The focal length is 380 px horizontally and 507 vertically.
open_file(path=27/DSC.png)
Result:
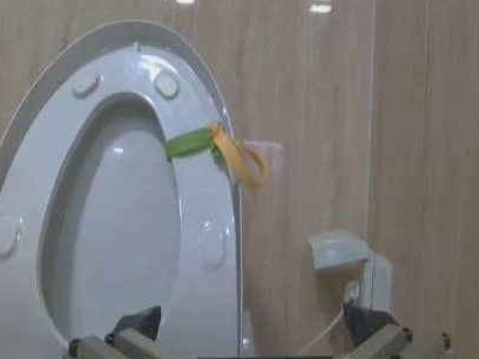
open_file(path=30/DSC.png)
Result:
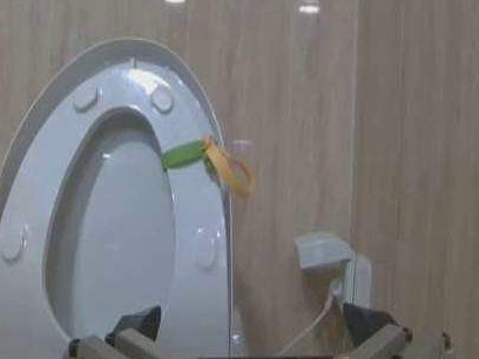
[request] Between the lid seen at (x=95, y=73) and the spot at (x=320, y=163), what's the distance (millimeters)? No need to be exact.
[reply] about 515 mm
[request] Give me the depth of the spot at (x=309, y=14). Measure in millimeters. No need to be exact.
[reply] about 926 mm
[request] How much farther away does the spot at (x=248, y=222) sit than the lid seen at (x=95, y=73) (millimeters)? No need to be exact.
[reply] about 219 mm
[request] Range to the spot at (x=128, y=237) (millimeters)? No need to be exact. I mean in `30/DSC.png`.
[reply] about 645 mm
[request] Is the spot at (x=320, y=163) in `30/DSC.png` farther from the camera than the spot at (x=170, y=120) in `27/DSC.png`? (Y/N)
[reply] Y
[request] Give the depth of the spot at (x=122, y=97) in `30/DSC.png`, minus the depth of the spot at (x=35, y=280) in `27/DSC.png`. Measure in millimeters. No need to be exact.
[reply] 130 mm
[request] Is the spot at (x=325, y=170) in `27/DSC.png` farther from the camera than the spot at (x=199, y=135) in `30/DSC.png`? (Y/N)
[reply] Y
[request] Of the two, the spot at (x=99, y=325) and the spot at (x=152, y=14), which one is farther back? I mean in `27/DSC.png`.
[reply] the spot at (x=152, y=14)
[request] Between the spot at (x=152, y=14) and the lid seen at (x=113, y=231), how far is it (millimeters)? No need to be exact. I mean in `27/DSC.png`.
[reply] about 439 mm
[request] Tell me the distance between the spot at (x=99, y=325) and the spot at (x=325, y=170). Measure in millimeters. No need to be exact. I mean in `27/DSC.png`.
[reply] about 525 mm
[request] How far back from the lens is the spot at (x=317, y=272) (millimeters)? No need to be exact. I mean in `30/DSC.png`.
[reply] about 886 mm
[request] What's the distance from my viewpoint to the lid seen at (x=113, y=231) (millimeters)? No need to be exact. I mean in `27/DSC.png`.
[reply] about 601 mm
